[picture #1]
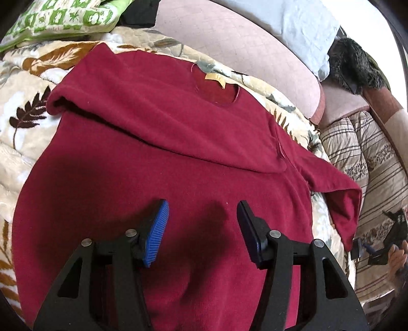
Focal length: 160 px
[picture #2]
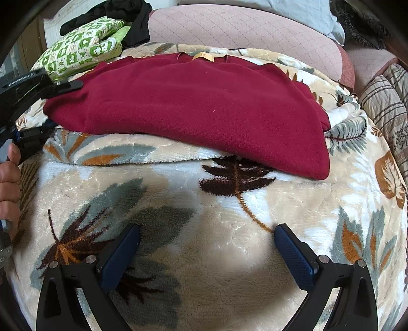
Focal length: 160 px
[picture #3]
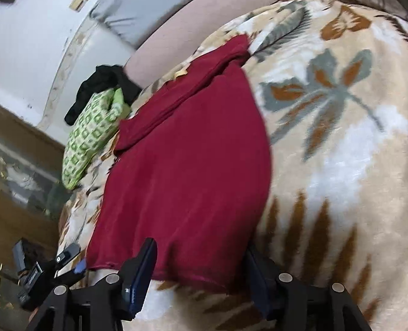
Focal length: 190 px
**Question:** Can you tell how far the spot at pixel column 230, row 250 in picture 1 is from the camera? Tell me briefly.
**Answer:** Looks like 11.8 cm.

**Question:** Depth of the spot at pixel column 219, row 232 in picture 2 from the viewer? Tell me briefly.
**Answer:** Looks like 10.2 cm.

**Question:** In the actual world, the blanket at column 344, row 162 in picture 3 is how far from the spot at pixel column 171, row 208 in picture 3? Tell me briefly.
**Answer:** Approximately 15.5 cm.

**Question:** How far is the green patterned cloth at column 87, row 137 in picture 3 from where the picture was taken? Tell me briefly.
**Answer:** Estimated at 63.3 cm.

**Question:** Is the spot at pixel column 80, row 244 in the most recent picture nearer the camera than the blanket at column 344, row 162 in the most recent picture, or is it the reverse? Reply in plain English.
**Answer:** The blanket at column 344, row 162 in the most recent picture, by the look of it.

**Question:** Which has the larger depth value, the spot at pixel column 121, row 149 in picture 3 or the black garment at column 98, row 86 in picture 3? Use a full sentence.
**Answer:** That would be the black garment at column 98, row 86 in picture 3.

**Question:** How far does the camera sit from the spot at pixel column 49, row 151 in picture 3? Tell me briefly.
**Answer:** 105.7 cm or so.

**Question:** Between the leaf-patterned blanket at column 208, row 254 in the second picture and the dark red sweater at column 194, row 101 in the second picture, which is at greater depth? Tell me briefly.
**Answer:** The dark red sweater, I'd say.

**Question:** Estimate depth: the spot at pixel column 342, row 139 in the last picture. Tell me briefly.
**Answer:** It's 10.5 cm away.

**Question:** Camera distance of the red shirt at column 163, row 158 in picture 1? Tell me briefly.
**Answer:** I'd estimate 13.9 cm.

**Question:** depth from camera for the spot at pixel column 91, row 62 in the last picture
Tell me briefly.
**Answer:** It's about 78.8 cm away.

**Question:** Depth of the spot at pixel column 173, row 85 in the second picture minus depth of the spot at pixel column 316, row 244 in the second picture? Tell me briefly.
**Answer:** 8.4 cm behind.

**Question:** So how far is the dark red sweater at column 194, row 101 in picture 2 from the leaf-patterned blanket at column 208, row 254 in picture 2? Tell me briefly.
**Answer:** Roughly 14.8 cm.

